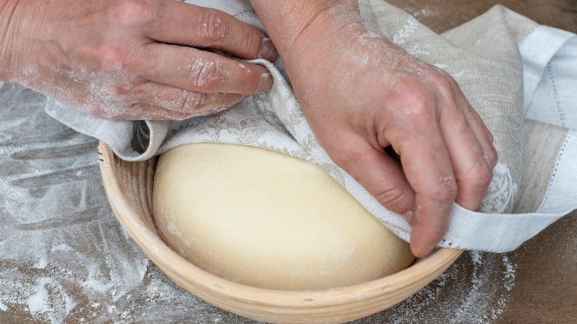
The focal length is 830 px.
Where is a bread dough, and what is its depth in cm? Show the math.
Position in the image: (268, 219)
Opposite edges: (155, 183), (408, 263)
Size in pixels = √((408 − 155)² + (263 − 183)²) = 265 px
True size ≈ 19.0 cm
Depth = focal length × true size ÷ size in pixels = 830 × 19.0 ÷ 265 = 59.5 cm
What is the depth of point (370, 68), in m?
0.541
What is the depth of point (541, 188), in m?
0.653
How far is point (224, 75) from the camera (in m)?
0.577
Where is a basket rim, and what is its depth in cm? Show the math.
Position in the image: (255, 292)
Opposite edges: (119, 221), (430, 280)
Size in pixels = √((430 − 119)² + (280 − 221)²) = 317 px
True size ≈ 20.9 cm
Depth = focal length × true size ÷ size in pixels = 830 × 20.9 ÷ 317 = 54.7 cm
